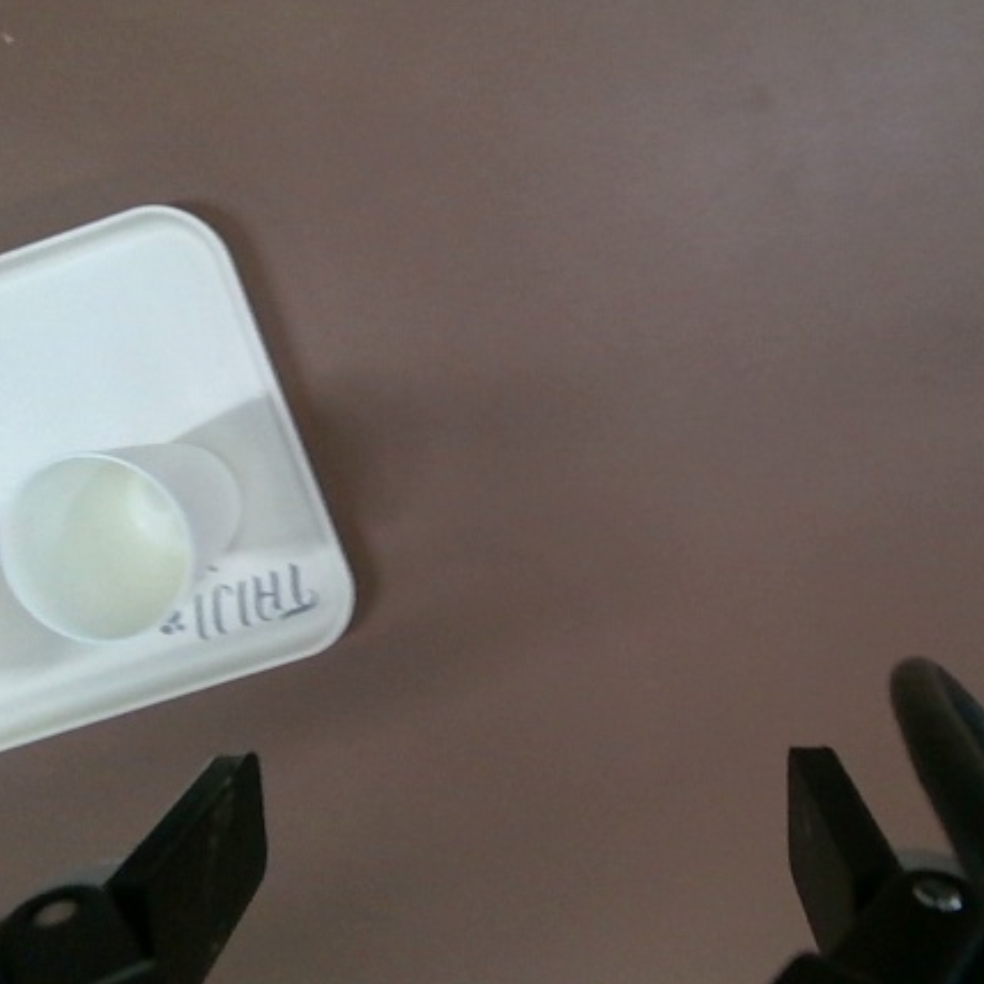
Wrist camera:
Question: So is the tray at <49, 343> left of the fingers, or right of them? Return JSON.
Answer: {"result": "left"}

Question: How far should the fingers shift up or down, in the wrist frame, to be in line with the tray at <49, 343>? Use centimeters. Return JSON. Positive means up.
Answer: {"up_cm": 7.5}

Question: Checking: how far is the tray at <49, 343> from my camera right now? Use centimeters. Return JSON.
Answer: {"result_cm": 41.1}

